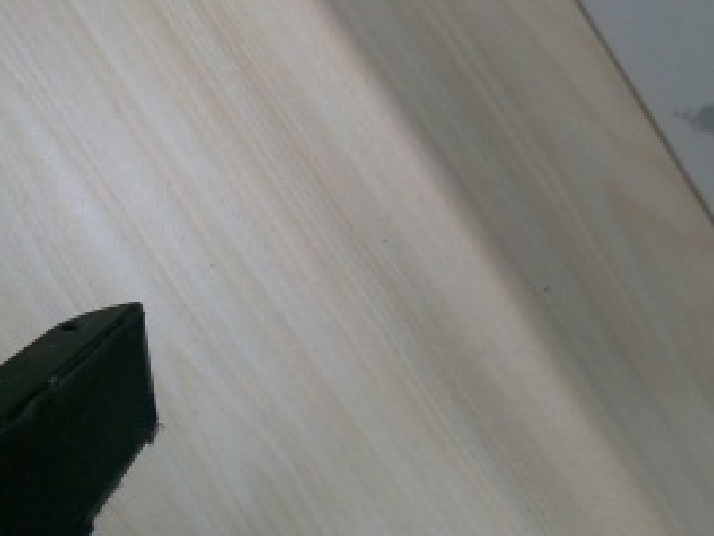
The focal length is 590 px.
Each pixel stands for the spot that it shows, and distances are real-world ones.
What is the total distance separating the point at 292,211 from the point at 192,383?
0.253ft

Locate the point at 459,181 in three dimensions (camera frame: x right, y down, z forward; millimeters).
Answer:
(40, -34, 228)

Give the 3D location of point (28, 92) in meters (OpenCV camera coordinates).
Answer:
(-0.126, -0.067, 0.233)

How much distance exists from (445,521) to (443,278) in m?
0.095

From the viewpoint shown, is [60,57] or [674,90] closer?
[674,90]

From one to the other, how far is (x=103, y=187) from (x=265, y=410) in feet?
0.350

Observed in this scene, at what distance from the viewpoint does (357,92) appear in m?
0.230

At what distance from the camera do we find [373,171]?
229 mm

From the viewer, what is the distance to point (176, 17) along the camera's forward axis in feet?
0.763

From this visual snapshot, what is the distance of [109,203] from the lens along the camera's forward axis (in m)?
0.231

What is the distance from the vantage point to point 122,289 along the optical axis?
0.754ft

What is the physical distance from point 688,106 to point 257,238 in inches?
6.37

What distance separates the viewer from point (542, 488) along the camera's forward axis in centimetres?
22.4

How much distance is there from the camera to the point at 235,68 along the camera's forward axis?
9.11 inches

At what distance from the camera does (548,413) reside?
22.5 centimetres

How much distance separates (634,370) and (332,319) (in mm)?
120

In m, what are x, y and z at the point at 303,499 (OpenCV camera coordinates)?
(-0.021, 0.090, 0.226)

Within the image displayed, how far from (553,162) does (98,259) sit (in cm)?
18.1

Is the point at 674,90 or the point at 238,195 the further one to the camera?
the point at 238,195

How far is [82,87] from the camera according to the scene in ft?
0.763
